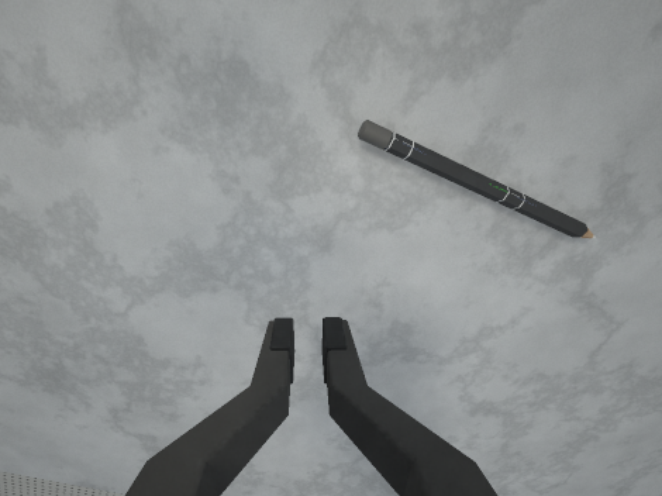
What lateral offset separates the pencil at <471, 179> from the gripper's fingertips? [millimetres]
73 millimetres right
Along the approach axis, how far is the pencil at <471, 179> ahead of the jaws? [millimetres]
about 50 millimetres
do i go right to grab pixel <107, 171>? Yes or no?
no
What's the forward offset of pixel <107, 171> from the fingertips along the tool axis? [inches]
about 2.1 inches
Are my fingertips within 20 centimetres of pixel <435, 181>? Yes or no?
yes
